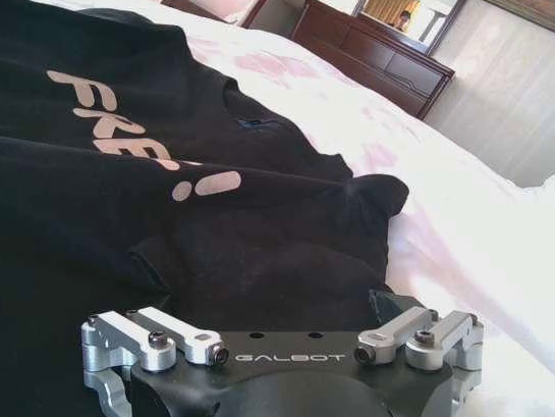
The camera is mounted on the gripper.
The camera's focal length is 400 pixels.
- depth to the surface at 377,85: 2.776 m
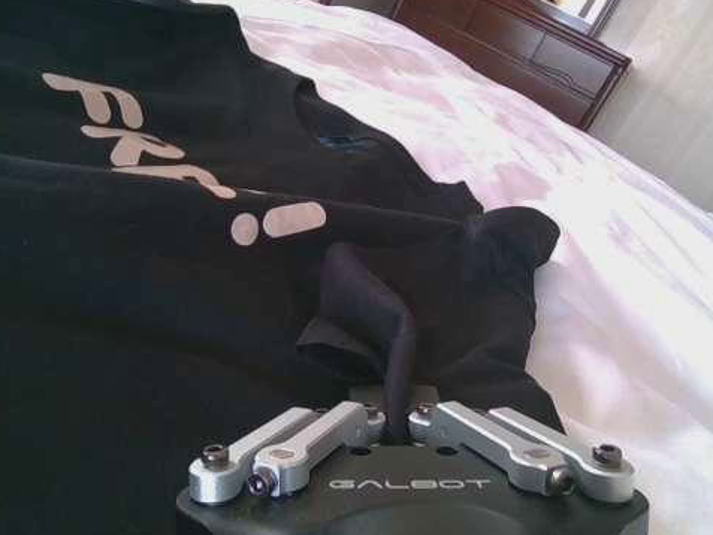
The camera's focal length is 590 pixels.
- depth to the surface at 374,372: 0.225 m
